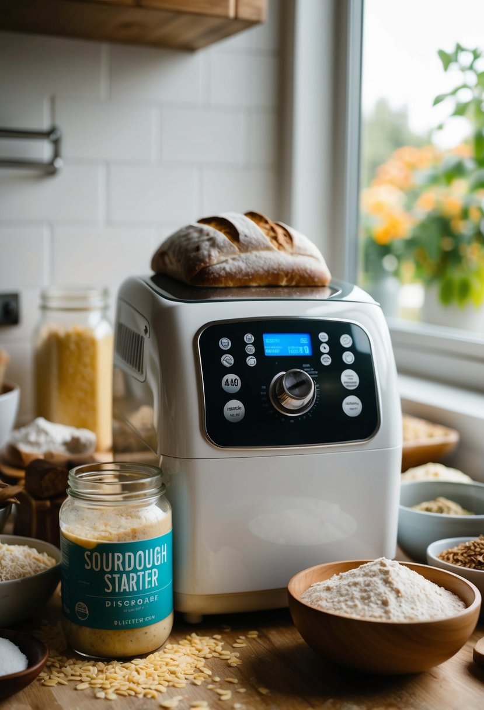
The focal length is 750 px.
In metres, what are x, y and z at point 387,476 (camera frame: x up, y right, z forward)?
(-0.14, 0.17, 0.88)

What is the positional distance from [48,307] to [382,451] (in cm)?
70

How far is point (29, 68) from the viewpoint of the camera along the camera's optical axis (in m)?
1.38

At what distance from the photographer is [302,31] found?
5.16ft

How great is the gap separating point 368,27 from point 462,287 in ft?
1.94

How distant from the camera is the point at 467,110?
4.66 ft

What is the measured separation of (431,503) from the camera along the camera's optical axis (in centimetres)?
103

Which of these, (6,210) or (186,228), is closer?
(186,228)

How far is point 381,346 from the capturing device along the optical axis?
895 millimetres

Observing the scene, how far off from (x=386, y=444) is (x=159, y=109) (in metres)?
0.92

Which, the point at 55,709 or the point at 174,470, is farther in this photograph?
the point at 174,470

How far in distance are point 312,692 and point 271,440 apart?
10.0 inches

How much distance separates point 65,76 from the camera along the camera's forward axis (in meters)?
1.41

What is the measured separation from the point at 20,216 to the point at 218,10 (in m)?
0.51

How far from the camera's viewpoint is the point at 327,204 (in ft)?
5.46

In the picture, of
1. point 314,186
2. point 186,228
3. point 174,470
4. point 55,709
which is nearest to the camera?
point 55,709

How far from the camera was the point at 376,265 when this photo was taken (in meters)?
1.70

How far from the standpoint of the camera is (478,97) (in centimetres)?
139

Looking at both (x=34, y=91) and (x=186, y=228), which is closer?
(x=186, y=228)

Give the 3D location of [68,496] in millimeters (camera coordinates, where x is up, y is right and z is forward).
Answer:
(-152, -187, 812)

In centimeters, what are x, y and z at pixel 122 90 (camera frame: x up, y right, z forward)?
(51, -23, 146)

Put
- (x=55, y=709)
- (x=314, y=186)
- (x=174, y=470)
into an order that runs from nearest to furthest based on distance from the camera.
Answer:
(x=55, y=709), (x=174, y=470), (x=314, y=186)

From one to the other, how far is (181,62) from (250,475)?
993 millimetres
